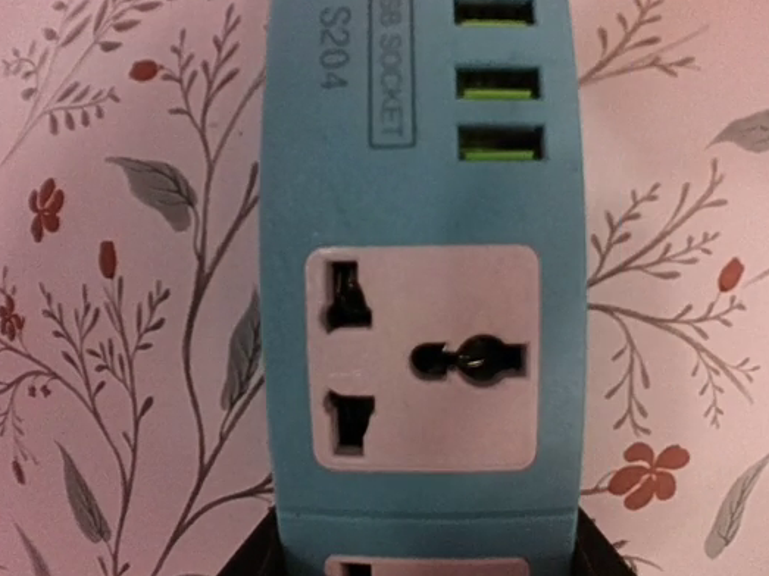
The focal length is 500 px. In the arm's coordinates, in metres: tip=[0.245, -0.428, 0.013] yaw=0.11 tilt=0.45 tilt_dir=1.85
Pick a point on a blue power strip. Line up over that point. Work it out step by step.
Blue power strip: at (425, 271)
Spot straight below the gripper: (427, 529)
Gap right in the picture ~ 0.001 m
Gap up in the picture ~ 0.052 m
Picture right, in the arm's axes = (cos(yaw), sin(yaw)) = (cos(0.11), sin(0.11)) = (0.994, 0.110)
Picture up, in the arm's axes = (-sin(yaw), cos(yaw)) = (-0.110, 0.994)
Move = gap right * picture right + gap up * picture up = 0.001 * (0.994, 0.110) + 0.052 * (-0.110, 0.994) = (-0.005, 0.052) m
New position = tip + move = (0.245, -0.428) + (-0.005, 0.052) = (0.240, -0.376) m
Length of the move = sqrt((-0.005)**2 + 0.052**2) = 0.052 m
Lined up before the move (within 0.02 m)? 0.052 >= 0.02, so no
